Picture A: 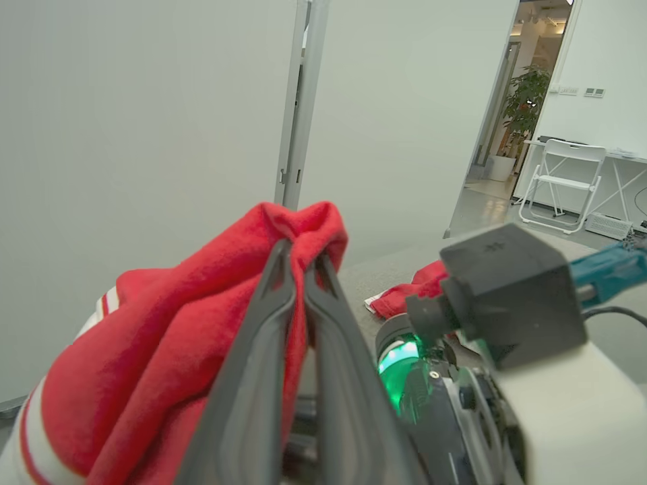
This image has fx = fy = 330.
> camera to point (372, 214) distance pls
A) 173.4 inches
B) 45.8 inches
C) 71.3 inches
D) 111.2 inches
B
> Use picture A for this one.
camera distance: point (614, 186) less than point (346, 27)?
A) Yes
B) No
B
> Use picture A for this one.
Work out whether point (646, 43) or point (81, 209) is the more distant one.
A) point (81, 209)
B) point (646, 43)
B
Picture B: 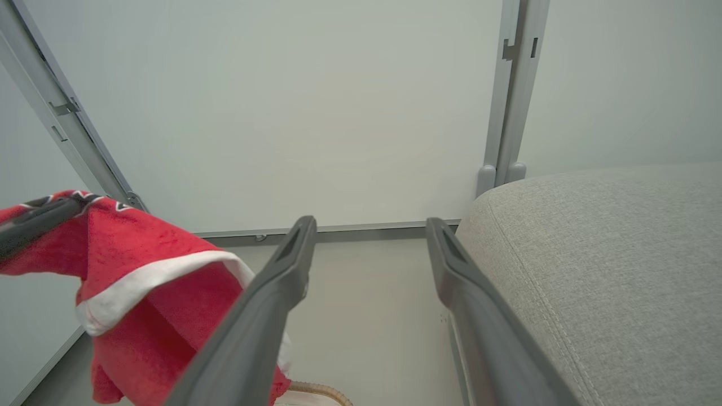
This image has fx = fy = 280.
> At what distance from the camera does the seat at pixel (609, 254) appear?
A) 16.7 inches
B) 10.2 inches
B
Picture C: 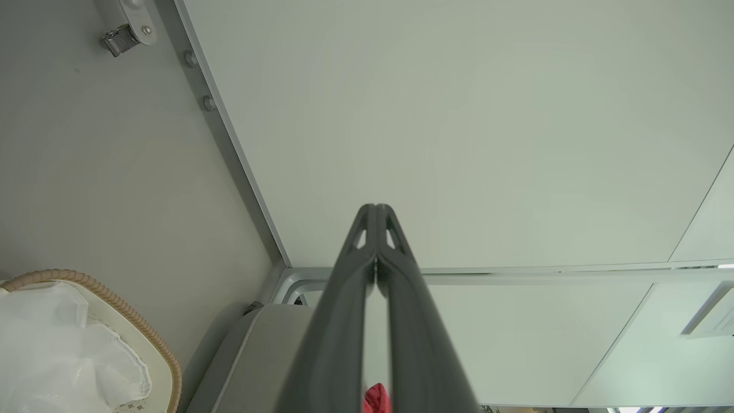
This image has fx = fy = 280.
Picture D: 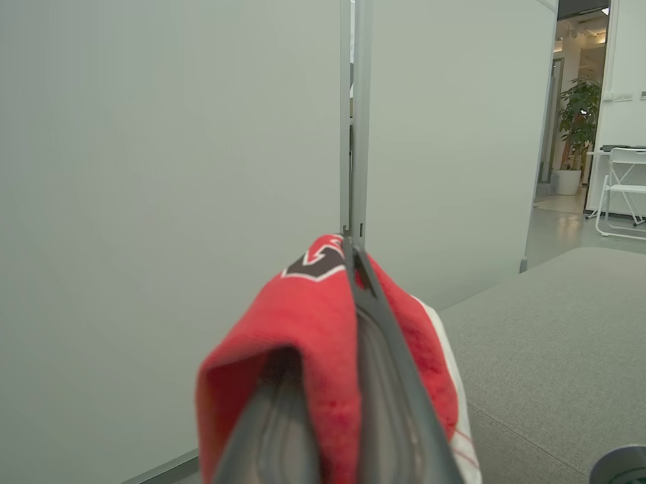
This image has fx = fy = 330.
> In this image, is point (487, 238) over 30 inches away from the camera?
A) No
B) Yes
B
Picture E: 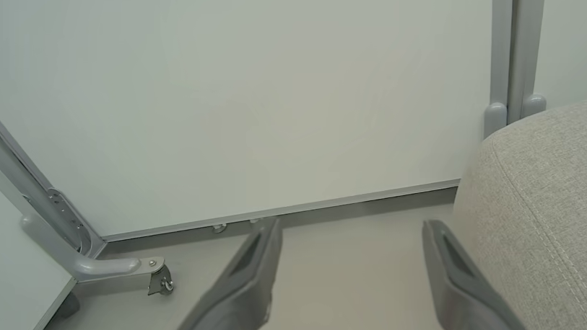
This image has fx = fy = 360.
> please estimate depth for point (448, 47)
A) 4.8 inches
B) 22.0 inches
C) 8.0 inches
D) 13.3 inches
B
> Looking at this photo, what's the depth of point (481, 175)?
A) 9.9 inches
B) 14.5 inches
B
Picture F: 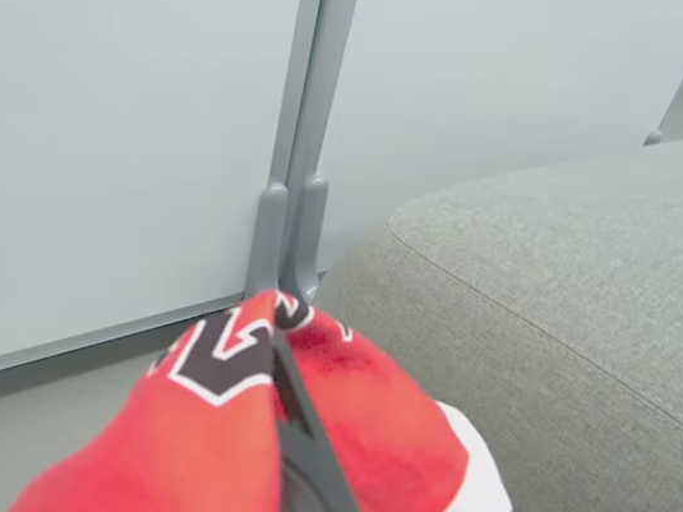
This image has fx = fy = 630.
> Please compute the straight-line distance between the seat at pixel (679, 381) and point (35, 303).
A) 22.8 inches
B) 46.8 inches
A
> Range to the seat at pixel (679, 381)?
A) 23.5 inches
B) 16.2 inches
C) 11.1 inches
B
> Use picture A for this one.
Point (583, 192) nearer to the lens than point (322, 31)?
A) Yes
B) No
B
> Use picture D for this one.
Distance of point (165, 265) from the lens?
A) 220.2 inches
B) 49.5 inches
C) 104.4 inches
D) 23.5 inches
D
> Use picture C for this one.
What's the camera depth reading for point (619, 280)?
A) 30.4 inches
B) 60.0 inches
A
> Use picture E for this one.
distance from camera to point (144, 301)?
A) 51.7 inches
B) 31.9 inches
B
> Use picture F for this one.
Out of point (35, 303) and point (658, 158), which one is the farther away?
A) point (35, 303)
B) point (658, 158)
B
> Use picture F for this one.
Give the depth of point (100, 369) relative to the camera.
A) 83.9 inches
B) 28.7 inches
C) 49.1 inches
B
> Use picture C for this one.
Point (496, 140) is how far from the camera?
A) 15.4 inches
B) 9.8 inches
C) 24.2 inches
C
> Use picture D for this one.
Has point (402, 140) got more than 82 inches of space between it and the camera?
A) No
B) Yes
A
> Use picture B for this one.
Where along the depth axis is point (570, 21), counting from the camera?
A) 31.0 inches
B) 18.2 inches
B
